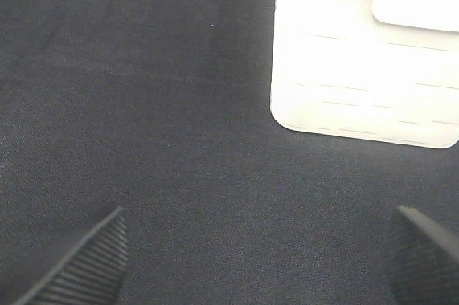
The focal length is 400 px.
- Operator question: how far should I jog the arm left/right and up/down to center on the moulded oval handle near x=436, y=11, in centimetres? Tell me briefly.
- 13.3 cm right and 4.9 cm up, roughly.
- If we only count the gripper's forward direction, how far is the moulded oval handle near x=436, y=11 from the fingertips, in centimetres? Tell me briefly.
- Approximately 20.0 cm.
